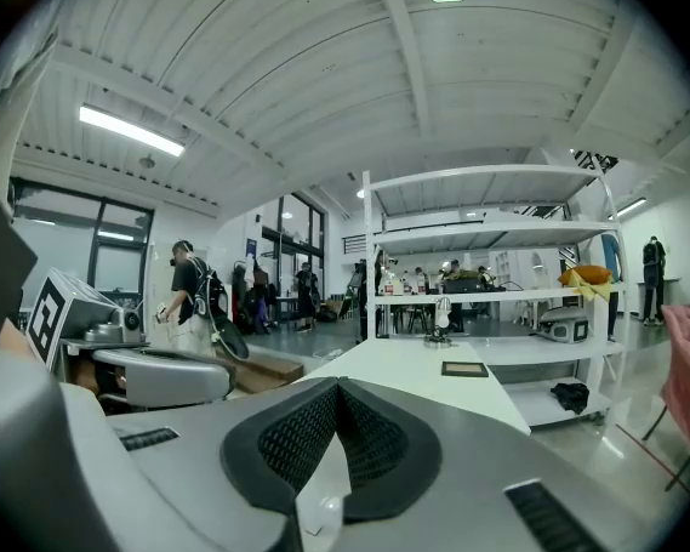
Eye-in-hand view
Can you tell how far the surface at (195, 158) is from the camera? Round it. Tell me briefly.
The camera is 1.8m from the surface at (195, 158).

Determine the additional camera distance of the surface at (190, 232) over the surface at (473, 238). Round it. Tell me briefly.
The surface at (190, 232) sits 1.4m further back.

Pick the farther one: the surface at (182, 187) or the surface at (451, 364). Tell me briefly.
The surface at (182, 187) is the more distant one.

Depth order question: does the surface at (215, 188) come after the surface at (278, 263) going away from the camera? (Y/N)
N

